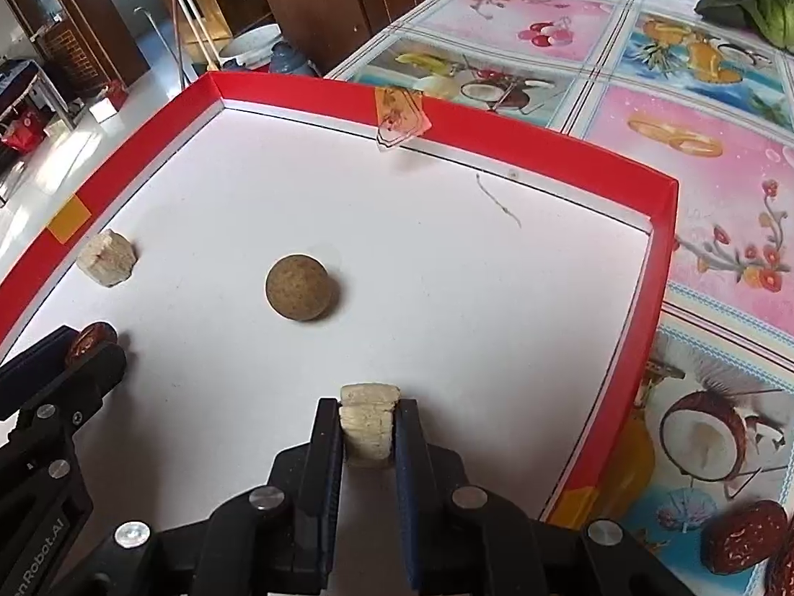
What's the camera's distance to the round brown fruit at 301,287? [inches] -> 5.6 in
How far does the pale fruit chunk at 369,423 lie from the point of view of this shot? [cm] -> 11.3 cm
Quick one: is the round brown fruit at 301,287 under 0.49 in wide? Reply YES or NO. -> NO
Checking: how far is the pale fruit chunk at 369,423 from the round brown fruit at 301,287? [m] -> 0.052 m
